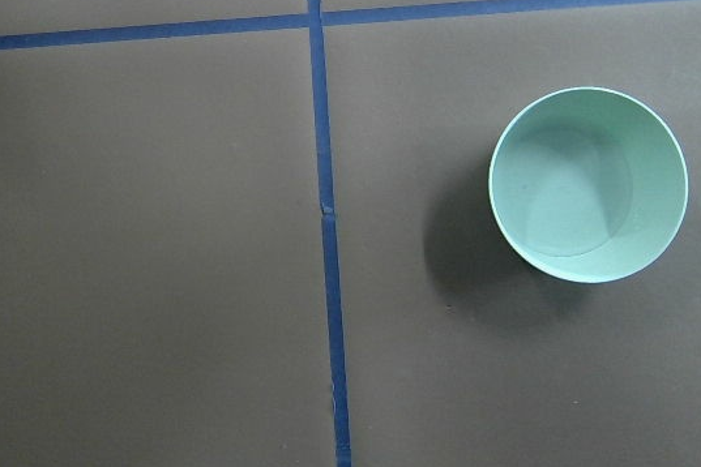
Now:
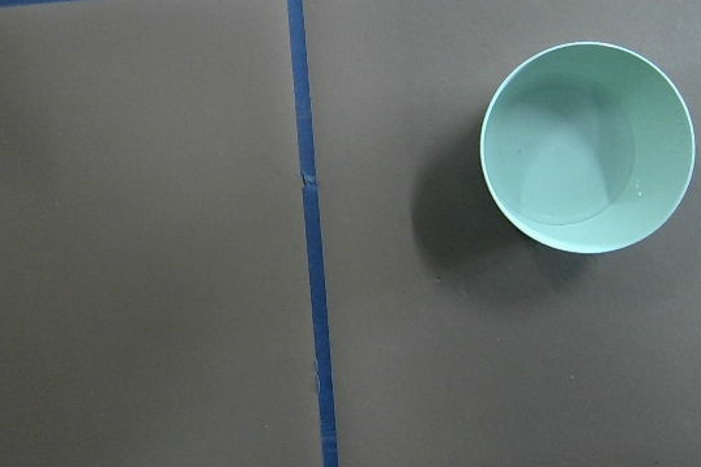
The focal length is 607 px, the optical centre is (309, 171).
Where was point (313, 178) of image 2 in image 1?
[332, 209]
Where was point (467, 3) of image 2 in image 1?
[477, 49]
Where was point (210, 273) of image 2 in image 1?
[234, 297]
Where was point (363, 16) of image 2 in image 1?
[380, 59]
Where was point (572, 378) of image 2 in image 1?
[575, 403]
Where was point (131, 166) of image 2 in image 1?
[161, 195]
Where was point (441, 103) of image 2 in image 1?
[452, 141]
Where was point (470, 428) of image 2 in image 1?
[478, 450]
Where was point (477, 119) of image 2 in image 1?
[485, 156]
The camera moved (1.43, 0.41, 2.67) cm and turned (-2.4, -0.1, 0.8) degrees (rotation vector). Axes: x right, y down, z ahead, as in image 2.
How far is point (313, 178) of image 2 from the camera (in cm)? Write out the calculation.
In image 1: (332, 209)
Lens distortion: small
With the camera's turn undone = (332, 209) rotated by (2.4, 0.1, -0.8) degrees = (333, 183)
Shift in x = 333 - 313 = 20 px
Pixels from centre = 333 - 309 = 24 px
Depth = (focal length * move right - pixels from centre * move ahead) / shift = (607 * 1.43 - 24 * 2.67) / 20 = (868.01 - 64.08) / 20 = 803.93 / 20 = 40.2 cm
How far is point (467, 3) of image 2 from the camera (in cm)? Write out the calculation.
In image 1: (477, 49)
Lens distortion: small
With the camera's turn undone = (477, 49) rotated by (2.4, 0.1, -0.8) degrees = (478, 20)
Shift in y = 20 - 3 = 17 px
Pixels from centre = 20 - 171 = -151 px
Depth = (focal length * move down - pixels from centre * move ahead) / shift = (607 * 0.41 - (-151) * 2.67) / 17 = (248.87 - (-403.17)) / 17 = 652.04 / 17 = 38.4 cm
